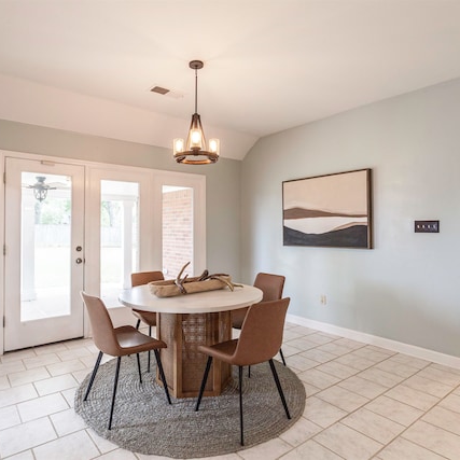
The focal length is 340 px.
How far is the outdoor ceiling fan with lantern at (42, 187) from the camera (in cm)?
354.2
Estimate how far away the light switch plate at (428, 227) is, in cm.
320.5
